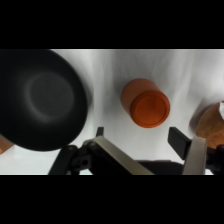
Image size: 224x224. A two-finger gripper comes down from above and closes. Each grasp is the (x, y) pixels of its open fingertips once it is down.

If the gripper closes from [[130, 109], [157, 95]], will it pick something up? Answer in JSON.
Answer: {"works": false, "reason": "too_narrow"}

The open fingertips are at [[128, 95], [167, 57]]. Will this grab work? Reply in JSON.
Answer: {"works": false, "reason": "finger_hits_object"}

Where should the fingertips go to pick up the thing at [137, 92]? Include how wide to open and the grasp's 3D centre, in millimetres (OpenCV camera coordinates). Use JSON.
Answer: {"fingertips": [[125, 119], [162, 85]], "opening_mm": 80, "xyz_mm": [50, -18, 198]}

